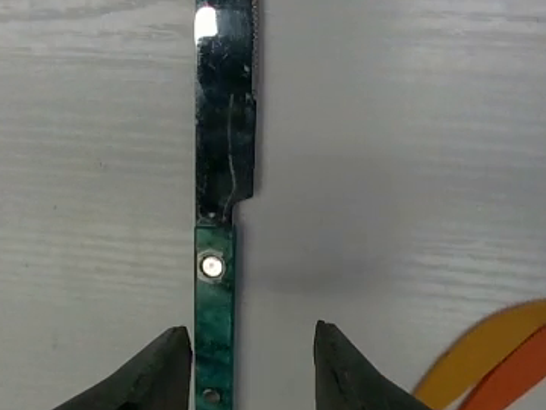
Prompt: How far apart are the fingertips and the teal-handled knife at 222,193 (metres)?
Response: About 0.045 metres straight-line.

